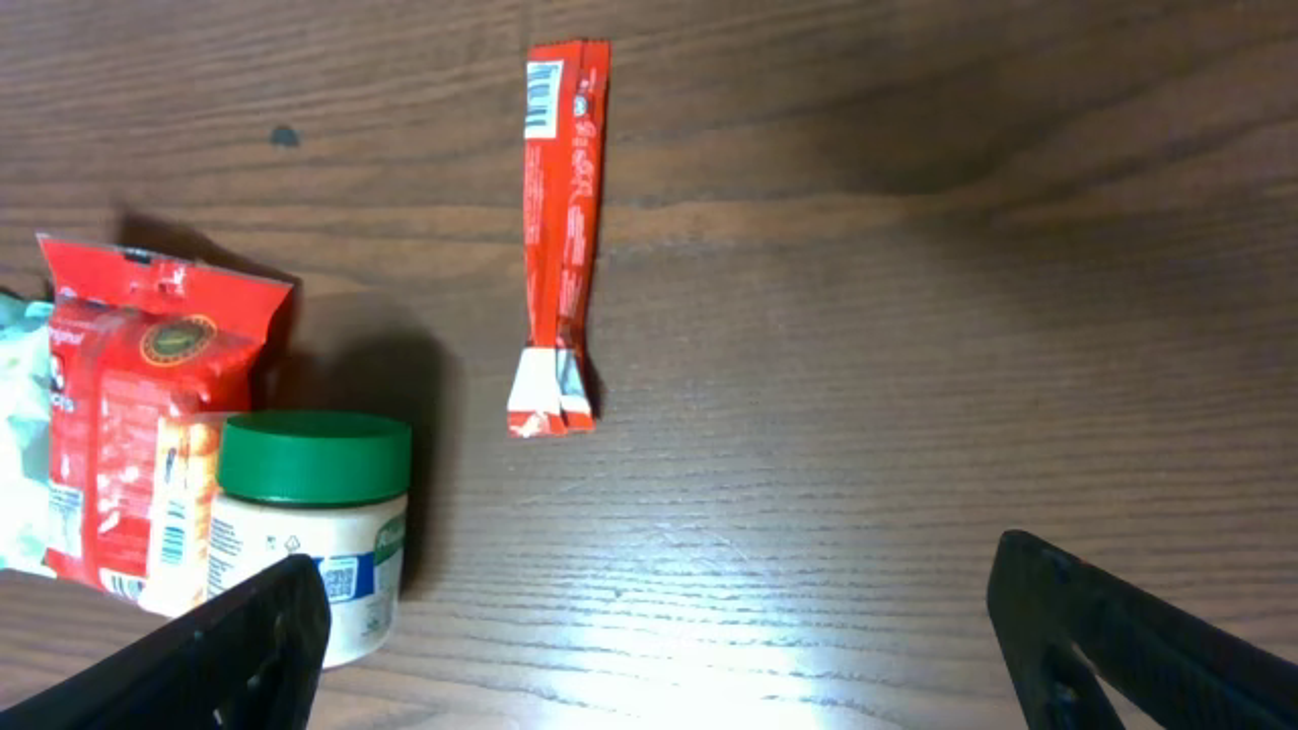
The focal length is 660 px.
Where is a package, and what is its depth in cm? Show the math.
Pixel: (159, 321)
Opposite edges: (93, 585), (166, 259)
Size in pixels = √((166 − 93)² + (585 − 259)²) = 334 px
Physical size ≈ 14.5 cm
Distance = focal length × physical size ÷ size in pixels = 660 × 14.5 ÷ 334 = 28.7 cm
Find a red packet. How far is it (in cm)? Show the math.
Pixel: (552, 412)
Opposite edges: (549, 434), (567, 43)
Size in pixels = √((567 − 549)² + (434 − 43)²) = 391 px
Physical size ≈ 15.4 cm
Distance = focal length × physical size ÷ size in pixels = 660 × 15.4 ÷ 391 = 26.0 cm
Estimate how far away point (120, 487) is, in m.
0.273
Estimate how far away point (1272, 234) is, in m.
0.204
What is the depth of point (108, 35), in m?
0.319
